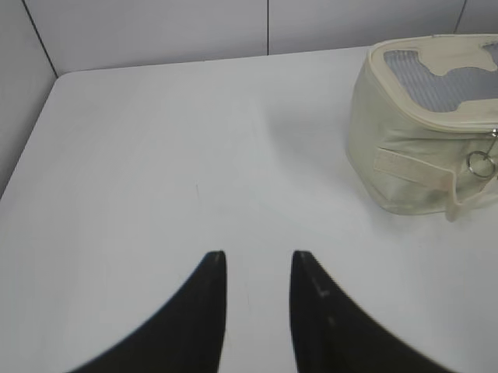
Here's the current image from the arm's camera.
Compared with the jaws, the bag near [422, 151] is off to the right.
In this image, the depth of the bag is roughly 39 centimeters.
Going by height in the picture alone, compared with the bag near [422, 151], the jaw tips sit lower.
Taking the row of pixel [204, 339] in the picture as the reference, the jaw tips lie above it.
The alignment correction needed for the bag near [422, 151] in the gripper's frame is 17 centimeters right and 4 centimeters down.
